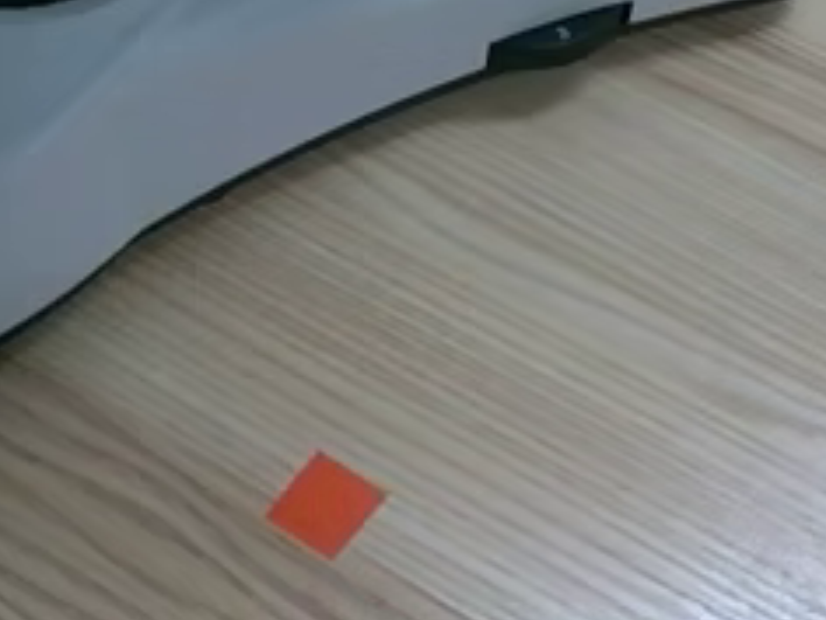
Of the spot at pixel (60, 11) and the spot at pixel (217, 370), the spot at pixel (60, 11) is higher.
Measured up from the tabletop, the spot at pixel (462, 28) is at 3cm.
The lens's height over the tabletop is 28cm.
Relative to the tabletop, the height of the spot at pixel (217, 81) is 5cm.
